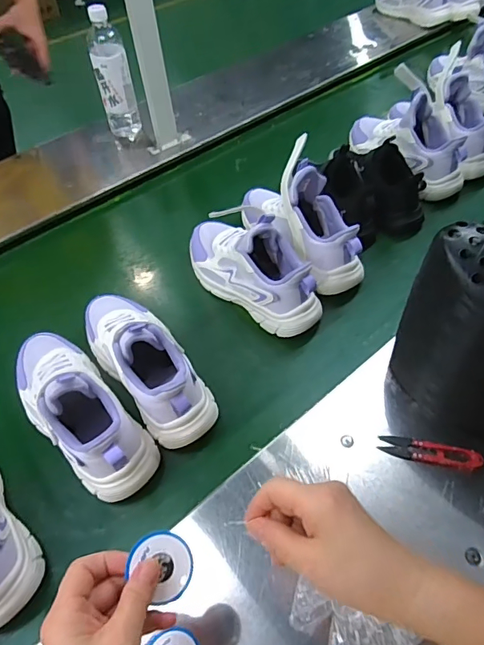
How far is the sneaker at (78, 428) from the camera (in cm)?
51.6
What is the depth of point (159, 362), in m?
0.513
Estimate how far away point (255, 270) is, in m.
0.594
